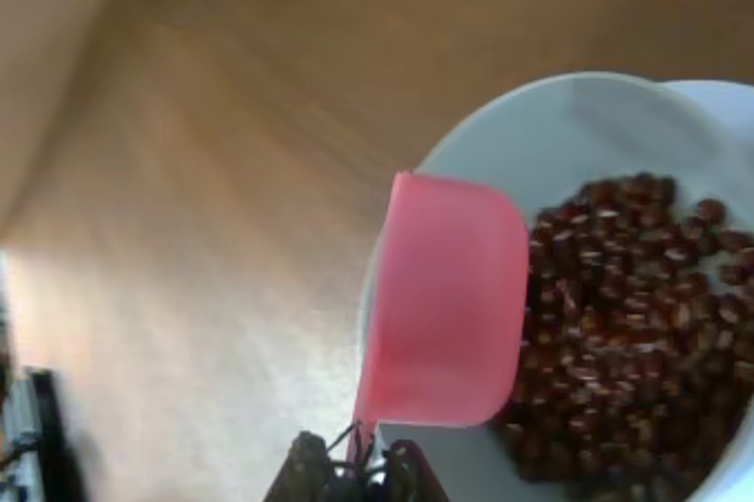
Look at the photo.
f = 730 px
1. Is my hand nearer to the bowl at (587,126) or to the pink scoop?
the pink scoop
